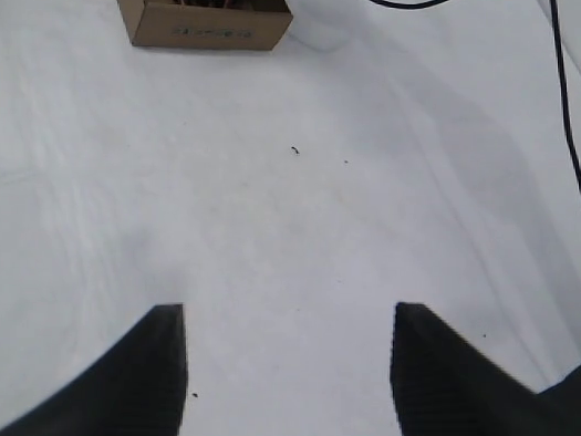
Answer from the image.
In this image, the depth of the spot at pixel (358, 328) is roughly 470 millimetres.
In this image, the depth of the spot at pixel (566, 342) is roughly 582 millimetres.
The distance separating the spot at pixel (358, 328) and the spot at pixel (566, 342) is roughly 257 millimetres.
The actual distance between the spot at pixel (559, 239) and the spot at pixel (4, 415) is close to 587 millimetres.
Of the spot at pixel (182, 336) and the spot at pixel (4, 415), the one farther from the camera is the spot at pixel (4, 415).
